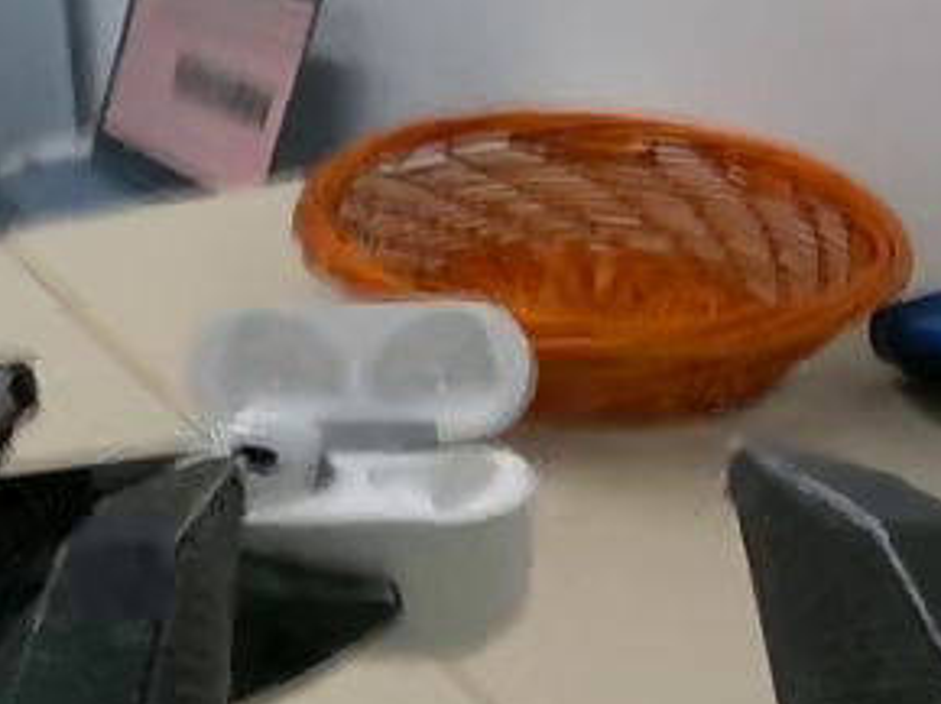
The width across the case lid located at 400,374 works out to 2.1 cm.
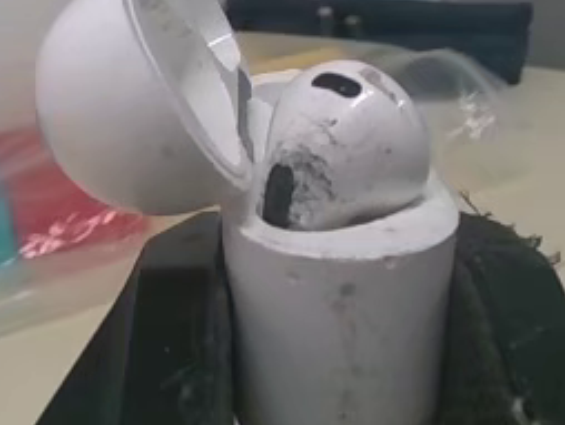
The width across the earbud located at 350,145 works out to 1.4 cm.
